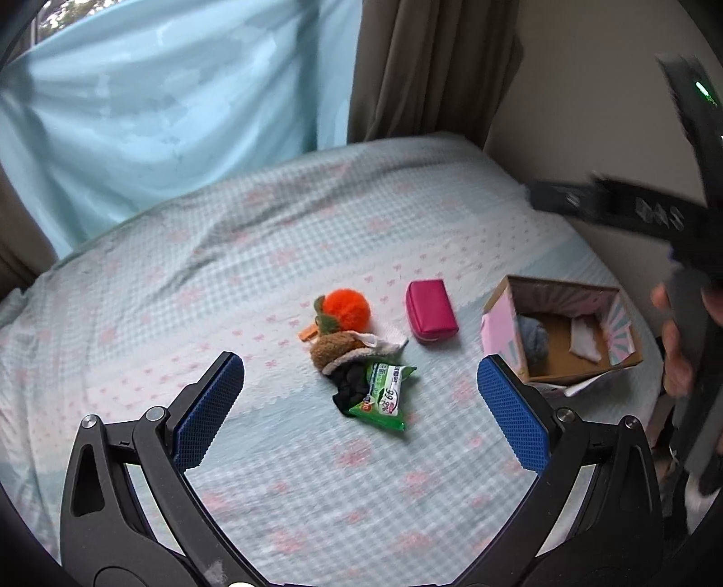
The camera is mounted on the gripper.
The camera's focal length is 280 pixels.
Operator: Find the distance between the pink pouch at (x=430, y=310) and the camera. I need it in centimetres. No need to be exact. Don't use digits.
Robot: forty-two centimetres
Operator: How far does the spot at (x=272, y=143) lie from the point of view of this shot in centimetres? No need to be exact. Don't use digits.
Robot: eighty-four centimetres
Operator: Which is closer to where the photo was taken from, the open cardboard box at (x=565, y=332) or the black cloth at (x=350, y=384)?
Robot: the black cloth
Operator: I need to know which is nearer the camera, the bed at (x=226, y=271) or the green wipes pack at (x=386, y=395).
Robot: the green wipes pack
Operator: What's the distance to the blue cloth at (x=158, y=113) from the camera position in centimetres? No need to be exact. Don't use digits.
Robot: fifty-four centimetres
Operator: Looking from the camera, how much further away is the spot at (x=376, y=167) than the spot at (x=237, y=416) in centimetres? No need to be exact. Don't use digits.
Robot: thirty-two centimetres
